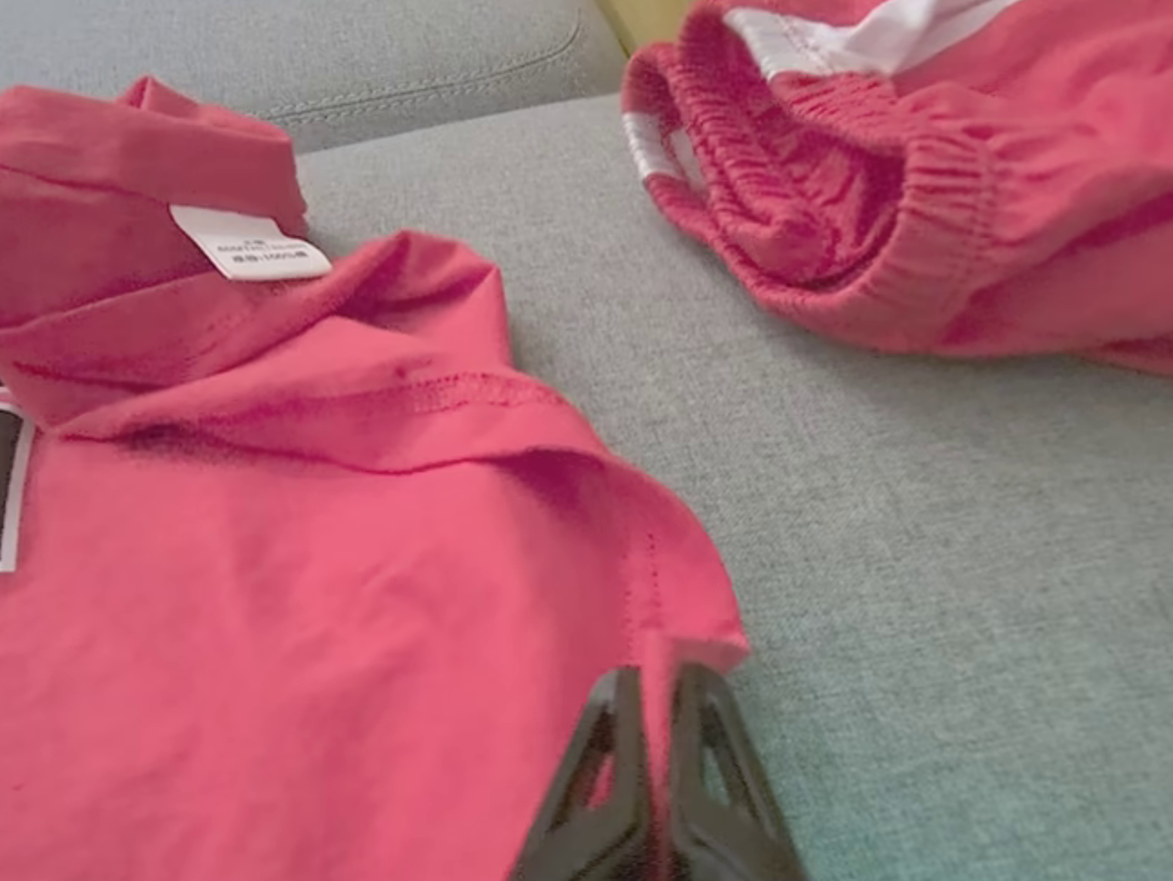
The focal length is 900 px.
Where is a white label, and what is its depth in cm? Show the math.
Location: (247, 246)
Edges: (192, 240), (328, 261)
Size in the image = sqrt((328 - 192)^2 + (261 - 240)^2) = 138 px
True size: about 2.8 cm
Depth = focal length * true size / size in the image = 900 * 2.8 / 138 = 18.3 cm
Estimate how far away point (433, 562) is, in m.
0.138
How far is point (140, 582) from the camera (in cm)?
15.4
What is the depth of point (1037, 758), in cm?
13.7
